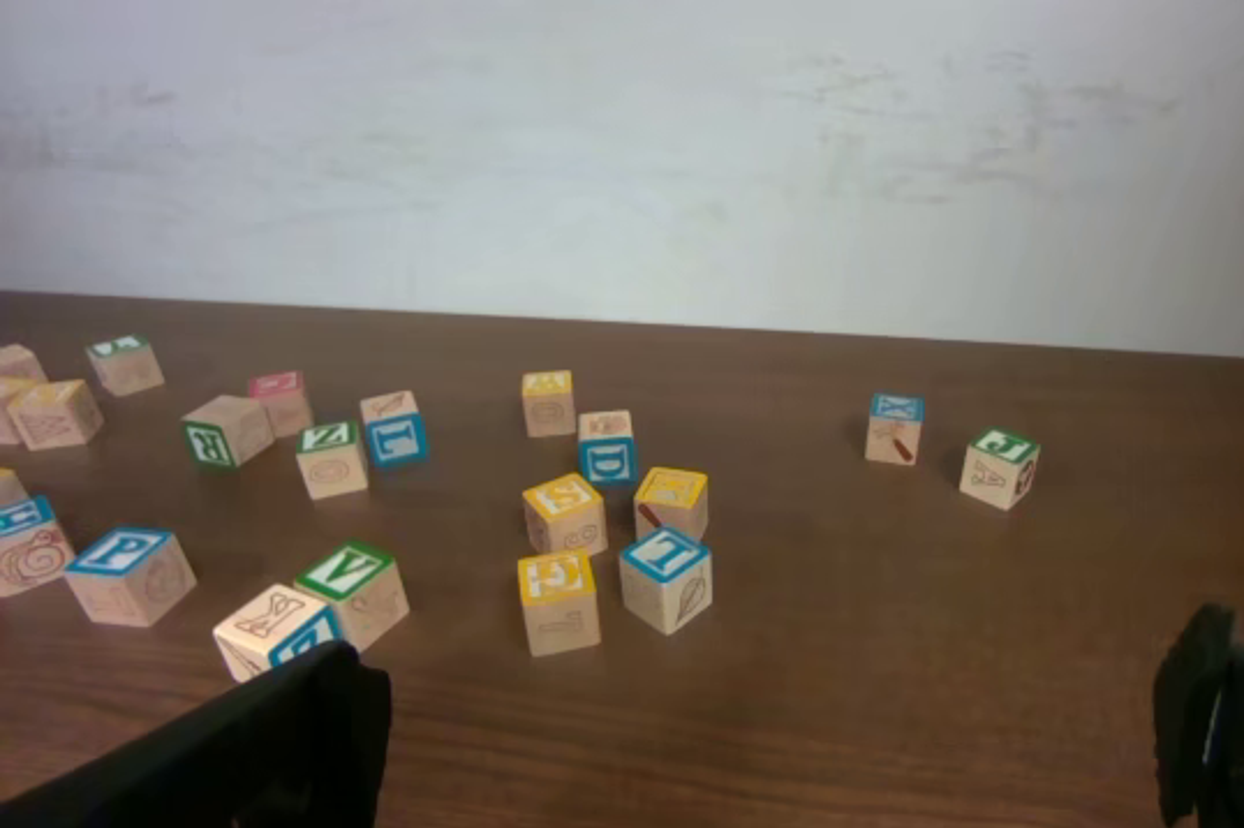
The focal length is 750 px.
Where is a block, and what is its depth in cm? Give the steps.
Position in the image: (130, 577)
Opposite edges: (103, 537), (161, 615)
Size in the image = sqrt((161 - 103)**2 + (615 - 537)**2) = 97 px
Actual size ~ 4.4 cm
Distance = focal length * actual size / size in the image = 750 * 4.4 / 97 = 34.0 cm
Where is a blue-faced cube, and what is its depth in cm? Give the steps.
Position in the image: (394, 415)
Opposite edges: (387, 397), (400, 462)
Size in the image = sqrt((400 - 387)**2 + (462 - 397)**2) = 66 px
Actual size ~ 4.0 cm
Distance = focal length * actual size / size in the image = 750 * 4.0 / 66 = 45.5 cm
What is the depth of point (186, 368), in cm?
55.8
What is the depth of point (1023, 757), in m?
0.280
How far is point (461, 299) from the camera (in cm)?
65.0
